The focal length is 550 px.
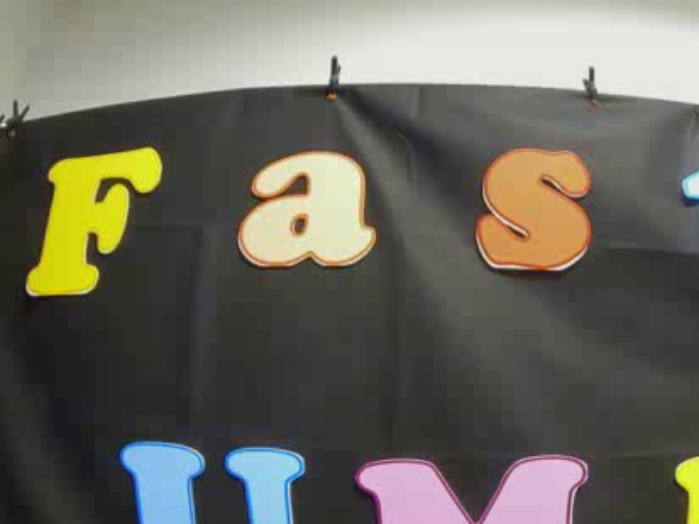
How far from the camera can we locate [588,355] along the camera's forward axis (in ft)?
2.688

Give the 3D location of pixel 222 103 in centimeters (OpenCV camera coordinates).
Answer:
(-28.4, -38.2, 111.9)

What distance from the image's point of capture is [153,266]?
0.984 m

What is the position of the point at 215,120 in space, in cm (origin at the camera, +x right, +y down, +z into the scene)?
(-29.0, -33.4, 110.1)

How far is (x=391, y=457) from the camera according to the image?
0.802 meters

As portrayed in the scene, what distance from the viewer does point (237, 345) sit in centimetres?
90.8

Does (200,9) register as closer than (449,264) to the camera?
No

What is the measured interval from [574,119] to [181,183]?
0.779 meters

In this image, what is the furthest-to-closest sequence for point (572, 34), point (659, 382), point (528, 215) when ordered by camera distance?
1. point (572, 34)
2. point (528, 215)
3. point (659, 382)

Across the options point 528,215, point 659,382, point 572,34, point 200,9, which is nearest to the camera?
point 659,382

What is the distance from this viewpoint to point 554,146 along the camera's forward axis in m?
0.986

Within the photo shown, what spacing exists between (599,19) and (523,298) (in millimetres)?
1465

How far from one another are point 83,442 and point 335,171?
726 mm

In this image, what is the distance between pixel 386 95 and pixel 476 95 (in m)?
0.178

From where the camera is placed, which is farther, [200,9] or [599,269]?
[200,9]

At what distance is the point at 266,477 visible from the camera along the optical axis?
814 mm

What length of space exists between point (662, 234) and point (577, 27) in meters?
1.197

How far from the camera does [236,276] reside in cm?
95.6

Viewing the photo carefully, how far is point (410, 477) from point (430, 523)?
0.089m

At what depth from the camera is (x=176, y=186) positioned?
3.432 ft

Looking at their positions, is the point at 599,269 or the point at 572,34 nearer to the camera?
the point at 599,269

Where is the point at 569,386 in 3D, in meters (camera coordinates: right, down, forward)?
(0.343, 0.225, 0.804)

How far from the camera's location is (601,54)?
1.594 meters
